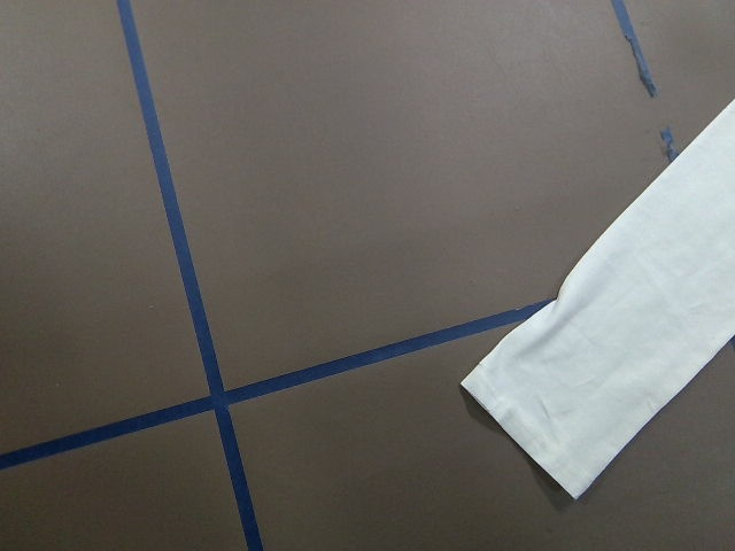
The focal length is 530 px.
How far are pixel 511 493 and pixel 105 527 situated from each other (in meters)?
0.287

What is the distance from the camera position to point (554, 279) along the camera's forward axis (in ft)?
1.372

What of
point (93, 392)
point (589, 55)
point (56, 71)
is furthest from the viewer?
point (589, 55)

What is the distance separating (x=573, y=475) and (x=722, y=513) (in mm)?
123

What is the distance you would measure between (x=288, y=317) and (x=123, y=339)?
118 millimetres

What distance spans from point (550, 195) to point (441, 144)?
9.7 centimetres

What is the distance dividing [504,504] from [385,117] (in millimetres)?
308

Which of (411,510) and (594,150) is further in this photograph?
(594,150)

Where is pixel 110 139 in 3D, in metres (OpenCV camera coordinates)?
(-0.194, -0.105, 0.402)

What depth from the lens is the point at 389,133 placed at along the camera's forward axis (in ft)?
1.387

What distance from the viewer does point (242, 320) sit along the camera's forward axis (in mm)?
392

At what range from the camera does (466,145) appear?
0.427 m

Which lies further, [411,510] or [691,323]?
[691,323]

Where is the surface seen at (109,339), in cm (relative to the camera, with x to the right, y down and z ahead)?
(-18.5, 4.3, 38.2)

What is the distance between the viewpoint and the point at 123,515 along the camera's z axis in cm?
36.6

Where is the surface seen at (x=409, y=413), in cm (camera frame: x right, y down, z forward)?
(3.0, 10.0, 39.4)

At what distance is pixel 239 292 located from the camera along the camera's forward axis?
395 mm

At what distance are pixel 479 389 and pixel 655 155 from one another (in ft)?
0.803

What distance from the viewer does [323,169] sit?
414 millimetres

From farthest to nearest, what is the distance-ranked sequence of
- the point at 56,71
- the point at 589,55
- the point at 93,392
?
the point at 589,55 → the point at 56,71 → the point at 93,392

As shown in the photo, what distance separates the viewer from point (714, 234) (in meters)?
0.435

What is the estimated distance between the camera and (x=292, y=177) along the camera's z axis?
41.1cm

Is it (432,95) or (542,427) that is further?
(432,95)
